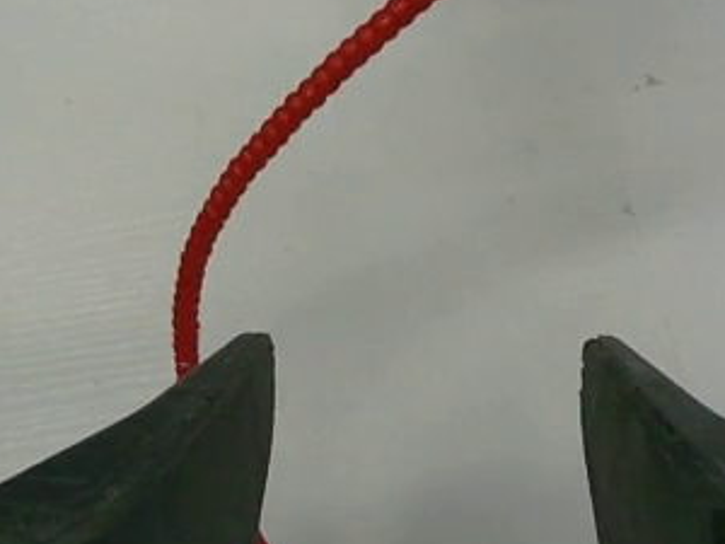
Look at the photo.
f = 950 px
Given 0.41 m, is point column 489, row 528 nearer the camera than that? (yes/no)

Yes.

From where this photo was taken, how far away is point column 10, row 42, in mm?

Approximately 360 mm.

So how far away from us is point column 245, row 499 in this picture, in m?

Approximately 0.129 m.

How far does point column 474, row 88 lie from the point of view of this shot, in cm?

Approximately 37.2 cm.

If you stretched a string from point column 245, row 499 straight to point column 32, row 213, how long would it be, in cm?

Approximately 23.7 cm.

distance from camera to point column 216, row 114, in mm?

Approximately 357 mm.

